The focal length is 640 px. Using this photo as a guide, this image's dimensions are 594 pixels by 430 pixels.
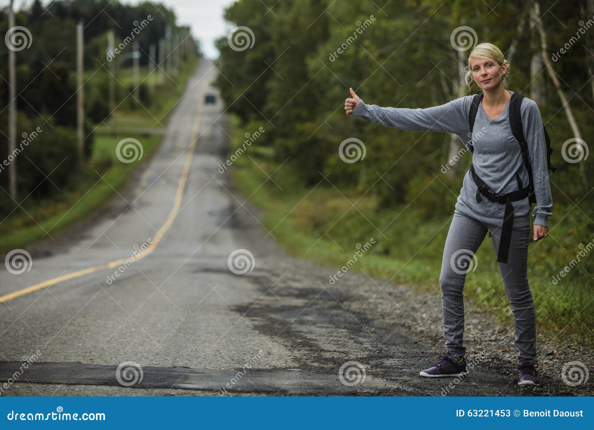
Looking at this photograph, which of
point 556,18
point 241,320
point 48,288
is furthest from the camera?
point 556,18

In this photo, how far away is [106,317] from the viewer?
22.9 ft

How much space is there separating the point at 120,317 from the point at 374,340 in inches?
112

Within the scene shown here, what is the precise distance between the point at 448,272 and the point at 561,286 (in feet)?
13.3

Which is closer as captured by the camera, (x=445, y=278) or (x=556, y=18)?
(x=445, y=278)

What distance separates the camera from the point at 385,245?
19.5 meters

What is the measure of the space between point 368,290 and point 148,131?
2108 inches

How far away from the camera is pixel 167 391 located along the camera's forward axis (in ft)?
12.6

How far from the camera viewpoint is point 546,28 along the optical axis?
1343cm

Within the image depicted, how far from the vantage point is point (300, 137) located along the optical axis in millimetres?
35812

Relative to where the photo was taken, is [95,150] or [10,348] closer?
[10,348]

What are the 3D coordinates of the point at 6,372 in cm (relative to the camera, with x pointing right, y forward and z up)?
(-194, 426, -105)

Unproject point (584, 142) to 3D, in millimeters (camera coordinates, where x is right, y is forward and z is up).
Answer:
(5180, 11453, 1304)

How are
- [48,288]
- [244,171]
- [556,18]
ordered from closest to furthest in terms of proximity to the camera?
[48,288] < [556,18] < [244,171]

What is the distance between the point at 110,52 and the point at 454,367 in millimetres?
43317

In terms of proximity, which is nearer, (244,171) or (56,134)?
(56,134)

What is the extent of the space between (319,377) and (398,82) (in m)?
18.8

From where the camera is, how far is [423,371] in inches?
178

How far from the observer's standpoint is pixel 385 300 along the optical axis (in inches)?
367

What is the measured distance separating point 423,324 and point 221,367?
10.5 ft

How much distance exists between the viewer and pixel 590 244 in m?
10.1

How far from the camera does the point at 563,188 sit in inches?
532

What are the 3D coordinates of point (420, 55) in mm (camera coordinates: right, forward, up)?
(4205, 21656, 5425)
